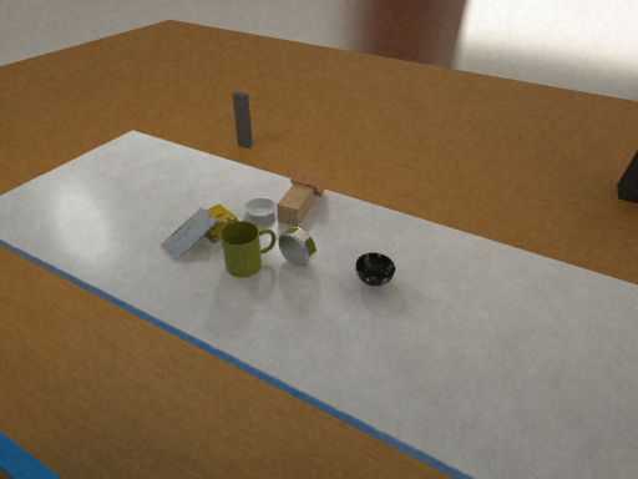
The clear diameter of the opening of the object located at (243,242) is 7.7 cm.
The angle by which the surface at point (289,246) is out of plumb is 0°.
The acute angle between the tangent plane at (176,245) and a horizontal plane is 23°.
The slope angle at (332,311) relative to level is 0°.
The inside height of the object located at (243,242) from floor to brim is 8.7 cm.
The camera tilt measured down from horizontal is 40°.
